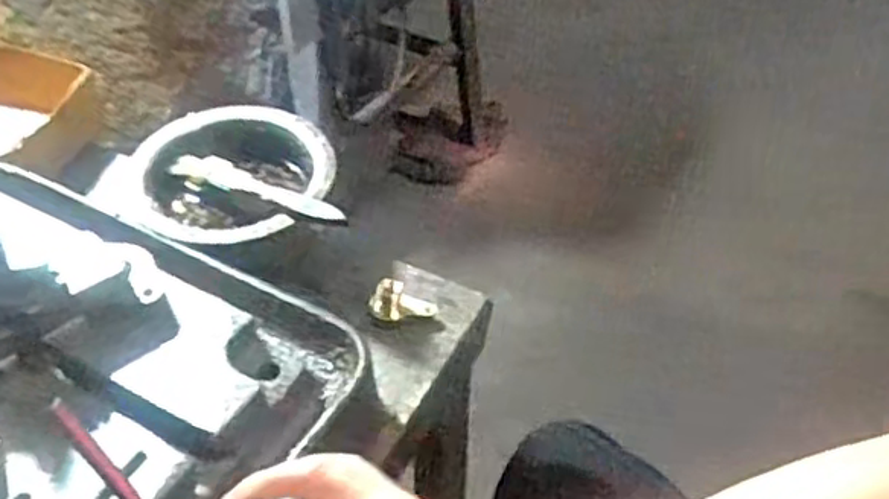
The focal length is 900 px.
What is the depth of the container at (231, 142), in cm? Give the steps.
Edges: (127, 174), (336, 174)
Physical size ≈ 14.3 cm
Size in pixels = 336 − 127 = 209 px
Depth = focal length × physical size / size in pixels = 900 × 14.3 / 209 = 61.6 cm
